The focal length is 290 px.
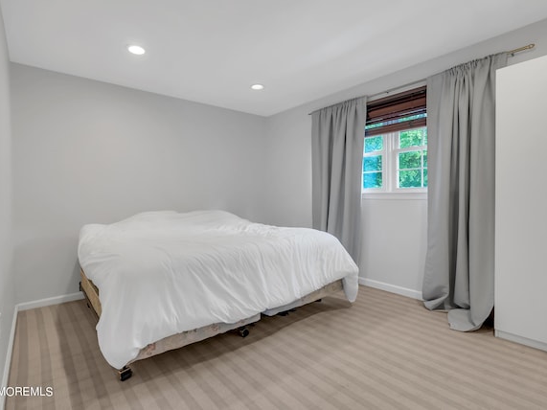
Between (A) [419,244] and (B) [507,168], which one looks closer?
(B) [507,168]

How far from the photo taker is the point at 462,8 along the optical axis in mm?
2096

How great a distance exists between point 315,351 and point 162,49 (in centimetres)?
277

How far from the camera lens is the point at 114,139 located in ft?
10.9

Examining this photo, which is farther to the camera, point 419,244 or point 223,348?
point 419,244

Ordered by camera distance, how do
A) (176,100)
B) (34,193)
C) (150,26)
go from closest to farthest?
(150,26) → (34,193) → (176,100)

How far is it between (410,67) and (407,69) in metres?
0.03

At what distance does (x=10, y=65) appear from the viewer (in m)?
2.69

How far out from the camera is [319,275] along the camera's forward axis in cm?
254

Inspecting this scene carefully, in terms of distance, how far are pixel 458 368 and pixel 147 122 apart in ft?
12.5

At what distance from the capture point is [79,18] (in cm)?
209

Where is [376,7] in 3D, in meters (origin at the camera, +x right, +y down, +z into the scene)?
(0.71, -1.38, 2.05)

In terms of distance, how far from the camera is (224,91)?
12.0 ft

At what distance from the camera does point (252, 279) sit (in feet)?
6.82

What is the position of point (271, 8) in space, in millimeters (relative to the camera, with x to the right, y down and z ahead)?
(-16, -1378, 2032)

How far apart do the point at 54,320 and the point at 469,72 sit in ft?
14.0

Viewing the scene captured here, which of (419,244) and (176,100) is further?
(176,100)

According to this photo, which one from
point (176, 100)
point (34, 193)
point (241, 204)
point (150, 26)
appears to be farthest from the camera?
point (241, 204)

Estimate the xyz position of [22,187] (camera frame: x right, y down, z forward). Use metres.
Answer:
(-2.47, -0.17, 2.78)

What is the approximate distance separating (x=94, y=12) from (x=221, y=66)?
1.18 meters

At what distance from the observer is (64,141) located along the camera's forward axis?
300cm

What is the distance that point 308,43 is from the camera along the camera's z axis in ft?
8.25

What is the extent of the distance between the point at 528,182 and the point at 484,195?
1.35 ft
